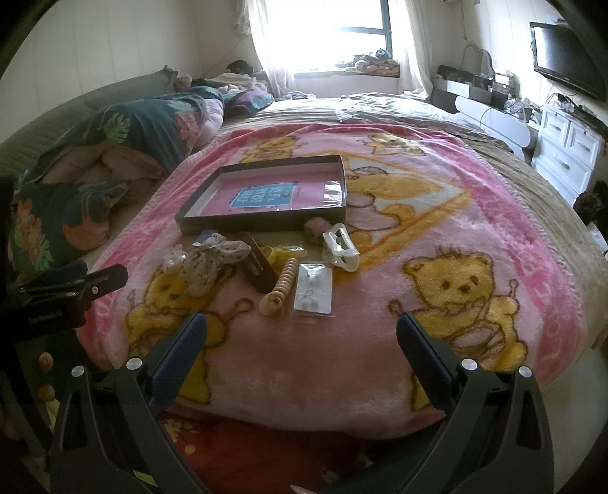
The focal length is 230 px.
How far into the scene is the surface at (199, 141), counting from the camera?
[A] 79.8 cm [B] 128.3 cm

A

Compared to the surface at (183, 344), how much farther from the lens is the surface at (231, 277)?
[A] 45.1 cm [B] 21.1 cm

B

is the surface at (276, 77) nearer to camera compared to the surface at (386, 143)
[A] Yes [B] No

B

